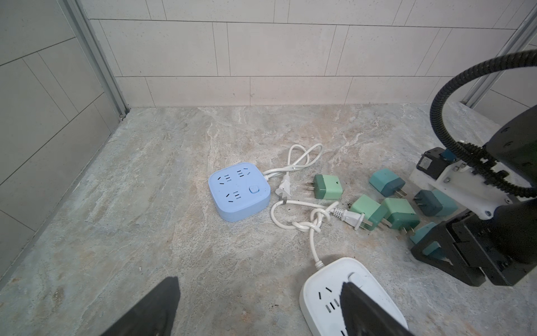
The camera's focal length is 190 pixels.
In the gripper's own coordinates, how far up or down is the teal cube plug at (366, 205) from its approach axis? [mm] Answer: For the arm to point straight at the teal cube plug at (366, 205), its up/down shift in the gripper's frame is 94 mm down.
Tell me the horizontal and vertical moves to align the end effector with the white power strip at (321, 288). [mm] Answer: That's 78 mm to the right and 126 mm down.
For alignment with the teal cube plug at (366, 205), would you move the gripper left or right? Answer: From what I can see, right.
